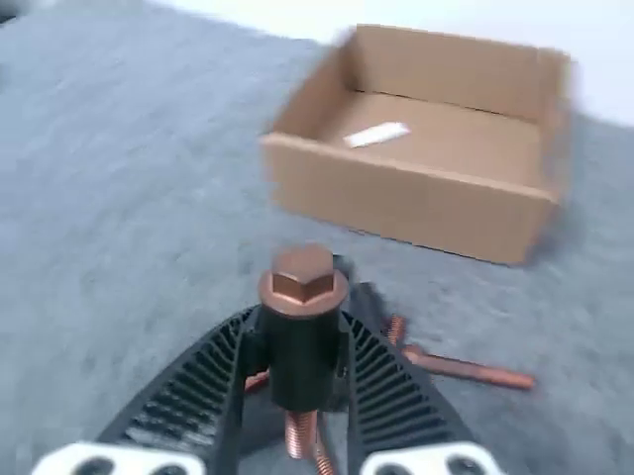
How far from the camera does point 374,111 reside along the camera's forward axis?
1.398ft

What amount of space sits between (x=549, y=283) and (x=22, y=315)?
35.0 centimetres

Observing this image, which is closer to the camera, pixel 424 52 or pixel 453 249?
pixel 453 249

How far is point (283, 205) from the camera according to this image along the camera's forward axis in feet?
1.090

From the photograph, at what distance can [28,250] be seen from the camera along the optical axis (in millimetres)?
331

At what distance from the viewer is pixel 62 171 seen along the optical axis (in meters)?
0.385

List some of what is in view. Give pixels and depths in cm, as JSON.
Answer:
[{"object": "box", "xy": [416, 204], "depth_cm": 28.8}, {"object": "black sleeve", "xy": [298, 361], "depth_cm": 12.1}, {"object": "loose bolt", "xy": [475, 372], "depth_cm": 25.2}]

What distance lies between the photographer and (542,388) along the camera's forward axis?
25.3cm

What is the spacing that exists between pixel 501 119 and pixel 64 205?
0.384 meters

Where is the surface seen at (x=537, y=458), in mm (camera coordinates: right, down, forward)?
(108, 113, 230)

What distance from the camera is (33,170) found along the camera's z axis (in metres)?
0.387

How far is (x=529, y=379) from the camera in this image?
24.9 centimetres

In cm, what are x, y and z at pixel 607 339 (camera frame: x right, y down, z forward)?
(16.9, 6.1, 27.0)

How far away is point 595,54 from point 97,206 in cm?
44.5

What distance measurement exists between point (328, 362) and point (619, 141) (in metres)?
0.390

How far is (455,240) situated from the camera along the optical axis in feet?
0.993

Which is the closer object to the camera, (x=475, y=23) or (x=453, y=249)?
(x=453, y=249)

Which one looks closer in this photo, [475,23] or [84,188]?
[84,188]
